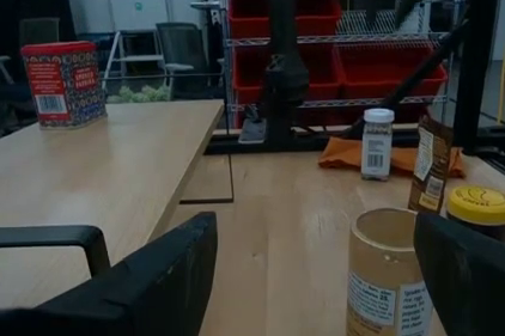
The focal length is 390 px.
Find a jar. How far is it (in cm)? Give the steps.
Pixel: (379, 117)
Edges: (374, 178), (379, 109)
Apparent span = √((379 - 374)² + (178 - 109)²) = 69 px
Physical span ≈ 10.9 cm
Distance from the camera = focal length × physical span / apparent span = 390 × 10.9 / 69 = 61.6 cm
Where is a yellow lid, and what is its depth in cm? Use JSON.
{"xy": [480, 206], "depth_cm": 29.1}
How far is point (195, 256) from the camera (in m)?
0.085
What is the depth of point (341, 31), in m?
2.097
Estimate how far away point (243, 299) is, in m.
0.360
